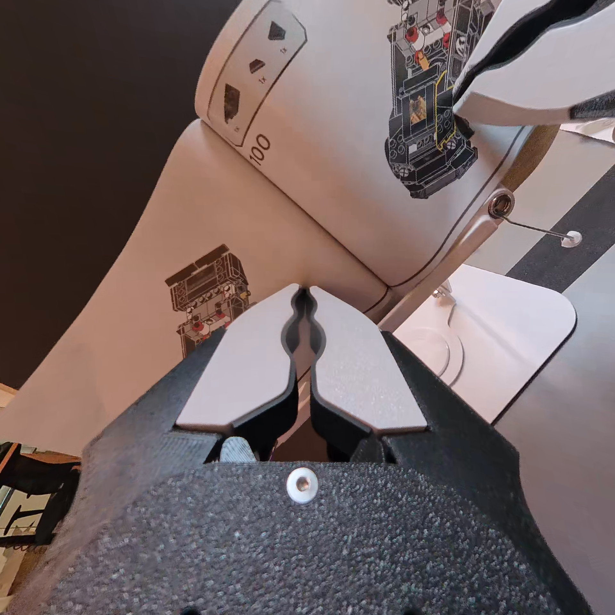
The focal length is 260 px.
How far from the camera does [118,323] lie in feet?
0.452

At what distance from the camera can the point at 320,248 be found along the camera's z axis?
132mm

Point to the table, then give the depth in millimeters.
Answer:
(565,416), 189 millimeters

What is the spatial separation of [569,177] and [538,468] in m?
0.271

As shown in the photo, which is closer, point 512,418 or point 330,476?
point 330,476

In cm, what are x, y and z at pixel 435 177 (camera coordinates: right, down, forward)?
(6.1, -6.2, 12.3)

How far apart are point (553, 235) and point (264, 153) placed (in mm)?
283

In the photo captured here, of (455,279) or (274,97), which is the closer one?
(274,97)

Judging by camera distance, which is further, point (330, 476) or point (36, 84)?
point (36, 84)

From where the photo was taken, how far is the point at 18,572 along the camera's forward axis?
373.3 centimetres

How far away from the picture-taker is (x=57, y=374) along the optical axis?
141 millimetres

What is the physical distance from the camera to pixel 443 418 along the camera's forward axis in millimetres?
66

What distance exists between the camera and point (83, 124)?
110mm

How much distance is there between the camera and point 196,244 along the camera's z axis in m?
0.128

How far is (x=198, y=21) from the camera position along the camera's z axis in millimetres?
101

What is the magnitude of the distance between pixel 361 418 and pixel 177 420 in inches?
1.80

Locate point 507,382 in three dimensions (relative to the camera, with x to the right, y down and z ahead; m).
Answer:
(0.170, 0.064, 0.219)

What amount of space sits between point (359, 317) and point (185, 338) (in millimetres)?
97
